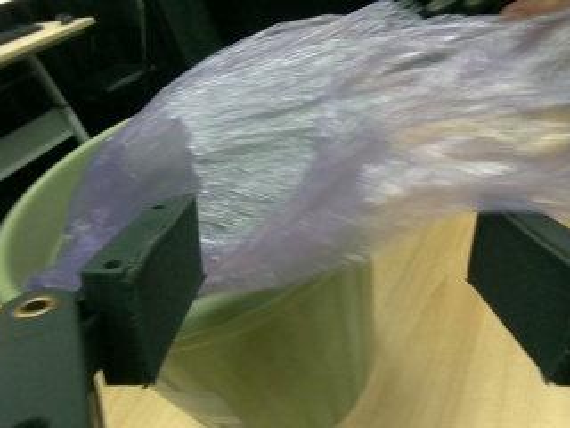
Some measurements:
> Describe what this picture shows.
A gripper with two dark jaws is near a pale green bin on a light wood surface, with a thin, see-through purple plastic bag stretched over the bin's opening and off to the right.
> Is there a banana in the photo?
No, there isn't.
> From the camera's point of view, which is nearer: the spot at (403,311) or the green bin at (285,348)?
green bin at (285,348)
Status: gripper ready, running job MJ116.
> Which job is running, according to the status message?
MJ116
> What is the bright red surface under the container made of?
It isn't red; it's light wood-coloured.
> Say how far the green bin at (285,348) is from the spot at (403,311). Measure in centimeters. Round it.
19
